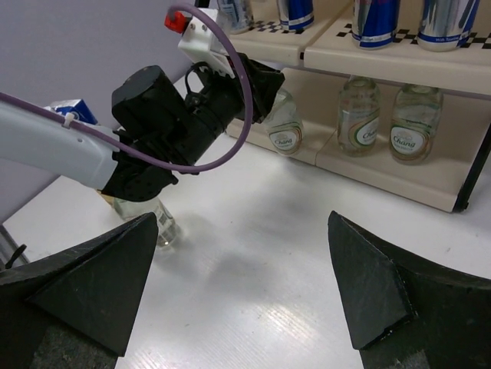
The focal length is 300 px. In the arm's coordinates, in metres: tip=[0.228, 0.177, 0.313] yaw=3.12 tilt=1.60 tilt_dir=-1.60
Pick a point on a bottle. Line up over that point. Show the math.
Bottle: at (418, 104)
Spot straight below the gripper: (312, 357)
Offset right in the image ≈ 0.196 m
Offset up in the image ≈ 0.271 m
Image right, in the arm's axes = (cos(yaw), sin(yaw)) = (cos(3.12), sin(3.12)) = (-1.000, 0.022)
Image up, in the arm's axes = (-sin(yaw), cos(yaw)) = (-0.022, -1.000)
Move = offset right * image right + offset up * image up = 0.196 * (-1.000, 0.022) + 0.271 * (-0.022, -1.000) = (-0.202, -0.267) m
New position = tip + move = (0.228, 0.177) + (-0.202, -0.267) = (0.026, -0.090) m
Length of the move = sqrt((-0.202)^2 + (-0.267)^2) = 0.335 m
Lined up already (within 0.02 m)? 0.335 >= 0.02, so no
